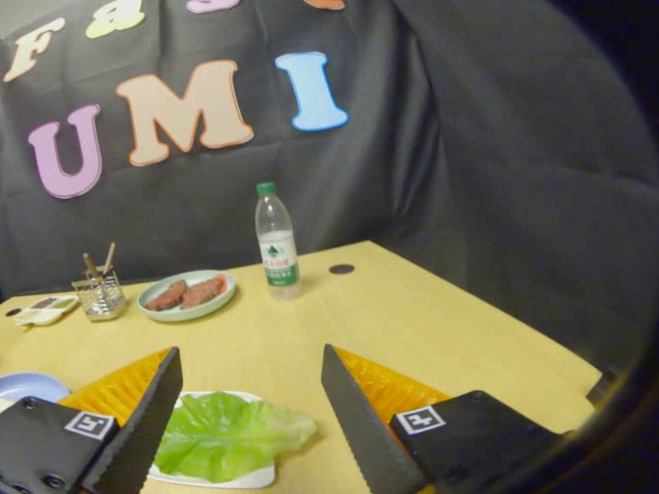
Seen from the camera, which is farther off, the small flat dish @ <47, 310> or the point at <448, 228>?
The point at <448, 228>
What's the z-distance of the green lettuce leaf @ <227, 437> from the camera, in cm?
~18.6 cm
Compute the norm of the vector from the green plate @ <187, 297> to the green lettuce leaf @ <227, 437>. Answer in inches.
~15.1 in
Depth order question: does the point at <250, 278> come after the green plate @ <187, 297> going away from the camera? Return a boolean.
True
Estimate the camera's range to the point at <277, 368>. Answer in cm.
~32.9 cm
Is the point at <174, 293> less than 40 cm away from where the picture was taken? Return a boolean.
False
